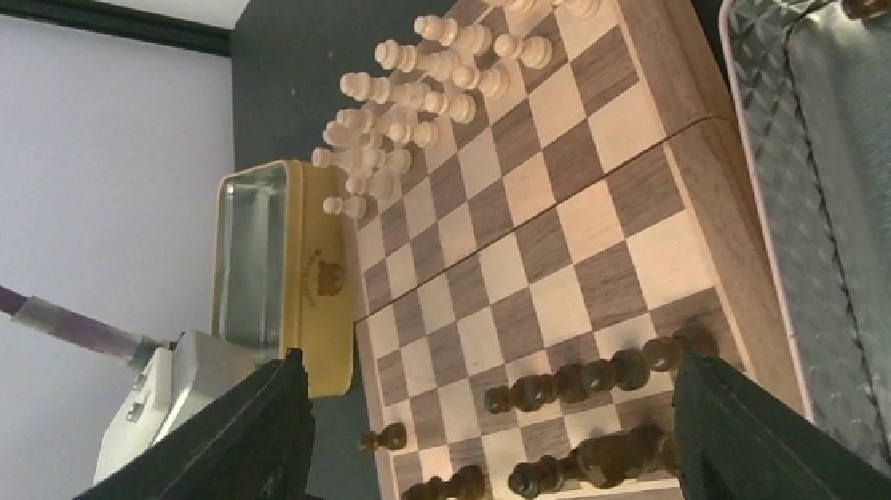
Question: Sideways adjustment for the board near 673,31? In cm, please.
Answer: 7cm right

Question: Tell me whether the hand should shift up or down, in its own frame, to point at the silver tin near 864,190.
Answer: down

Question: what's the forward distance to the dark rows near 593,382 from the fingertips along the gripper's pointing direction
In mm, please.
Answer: 102mm

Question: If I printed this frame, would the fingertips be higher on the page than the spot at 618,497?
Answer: yep

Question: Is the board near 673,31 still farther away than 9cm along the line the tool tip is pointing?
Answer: yep

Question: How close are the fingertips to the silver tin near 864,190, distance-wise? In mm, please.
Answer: 170mm

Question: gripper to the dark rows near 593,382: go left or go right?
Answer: right

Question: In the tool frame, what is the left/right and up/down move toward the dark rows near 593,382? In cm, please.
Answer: 4cm right / 10cm down

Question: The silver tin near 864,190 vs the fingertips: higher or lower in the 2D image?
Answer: higher

